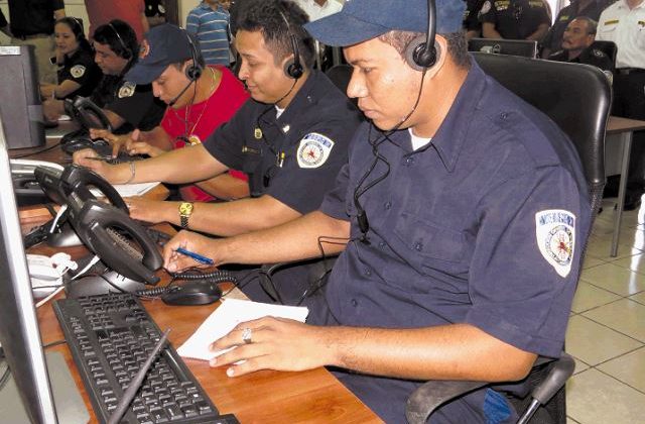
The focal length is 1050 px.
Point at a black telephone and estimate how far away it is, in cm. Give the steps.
Pixel: (103, 232)
Endpoints: (62, 171), (140, 289)
Span in the image = √((140 - 62)² + (289 - 171)²) = 141 px
Actual span ≈ 27.8 cm
Distance = focal length × actual span / span in the image = 1050 × 27.8 / 141 = 207.0 cm
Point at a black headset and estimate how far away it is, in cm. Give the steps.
Pixel: (294, 63)
Endpoints: (280, 10), (296, 79)
Span in the image = √((296 - 280)² + (79 - 10)²) = 71 px
Actual span ≈ 17.8 cm
Distance = focal length × actual span / span in the image = 1050 × 17.8 / 71 = 263.2 cm
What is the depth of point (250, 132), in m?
2.910
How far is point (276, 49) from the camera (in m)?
2.664
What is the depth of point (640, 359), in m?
3.307
